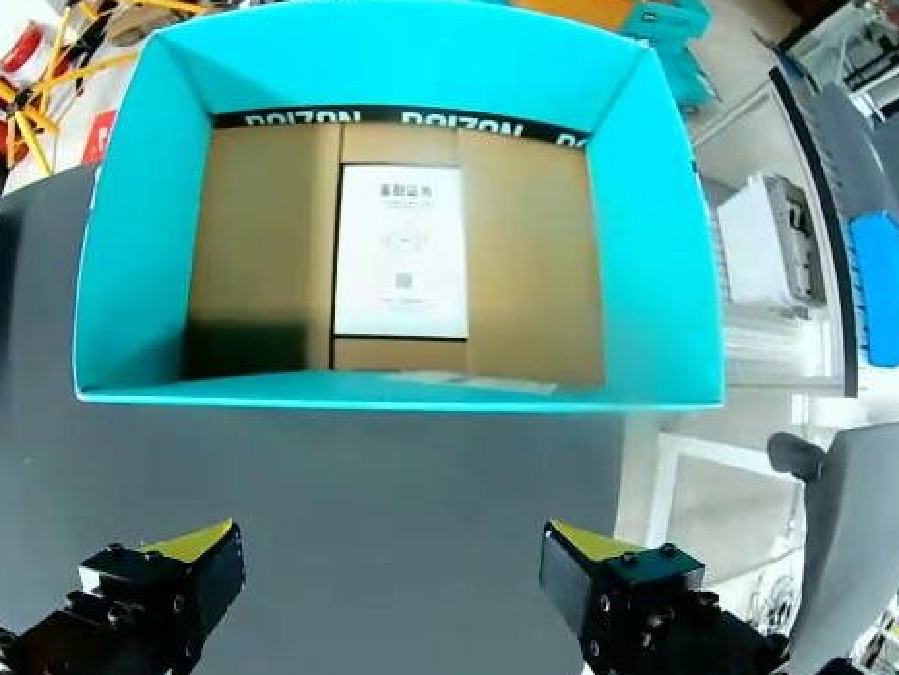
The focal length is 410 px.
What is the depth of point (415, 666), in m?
0.35
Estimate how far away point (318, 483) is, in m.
0.35
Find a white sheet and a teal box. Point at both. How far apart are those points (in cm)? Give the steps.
White sheet: pixel (398, 249), depth ~ 34.7 cm
Teal box: pixel (394, 63), depth ~ 25.6 cm
Offset in the image plane ~ 14.2 cm
Depth offset = 34.7 - 25.6 = 9.1 cm
Straight-line distance = sqrt(offset in the image plane**2 + depth offset**2) = sqrt(14.2**2 + 9.1**2) = 16.9 cm
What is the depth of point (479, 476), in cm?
35.3
